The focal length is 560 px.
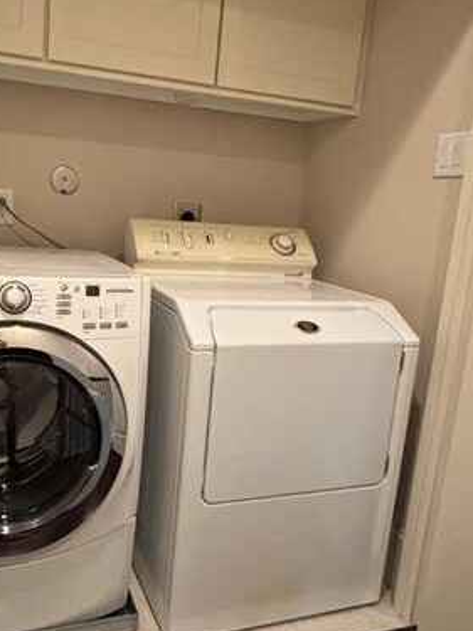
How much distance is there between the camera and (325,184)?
214 centimetres

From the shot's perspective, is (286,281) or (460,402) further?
(286,281)

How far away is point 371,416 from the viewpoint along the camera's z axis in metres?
1.53

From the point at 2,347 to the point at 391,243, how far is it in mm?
1234

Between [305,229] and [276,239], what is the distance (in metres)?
0.34

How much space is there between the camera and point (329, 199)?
2122 millimetres

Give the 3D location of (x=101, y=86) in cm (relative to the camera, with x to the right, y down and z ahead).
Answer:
(-44, -73, 172)

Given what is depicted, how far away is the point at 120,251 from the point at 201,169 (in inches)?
17.0

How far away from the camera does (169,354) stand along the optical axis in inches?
56.0

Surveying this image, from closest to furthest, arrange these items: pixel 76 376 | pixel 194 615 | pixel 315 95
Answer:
pixel 76 376 < pixel 194 615 < pixel 315 95

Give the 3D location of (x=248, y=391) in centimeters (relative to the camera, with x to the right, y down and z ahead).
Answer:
(2, 18, 136)

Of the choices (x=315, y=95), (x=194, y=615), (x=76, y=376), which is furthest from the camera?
(x=315, y=95)

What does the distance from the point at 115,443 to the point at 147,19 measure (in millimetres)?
1178

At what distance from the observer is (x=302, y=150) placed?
2.24 m

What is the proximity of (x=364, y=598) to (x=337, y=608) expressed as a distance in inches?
3.5

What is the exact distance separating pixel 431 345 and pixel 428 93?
29.0 inches

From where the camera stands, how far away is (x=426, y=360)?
1.72 meters

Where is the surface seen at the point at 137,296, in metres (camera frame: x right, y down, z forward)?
(-0.24, -0.04, 1.28)

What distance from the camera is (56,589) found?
53.9 inches

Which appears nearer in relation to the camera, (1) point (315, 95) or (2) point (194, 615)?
(2) point (194, 615)

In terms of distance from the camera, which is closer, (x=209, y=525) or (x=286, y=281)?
(x=209, y=525)

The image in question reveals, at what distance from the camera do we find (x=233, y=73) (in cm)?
170

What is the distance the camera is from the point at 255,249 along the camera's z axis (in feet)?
6.22
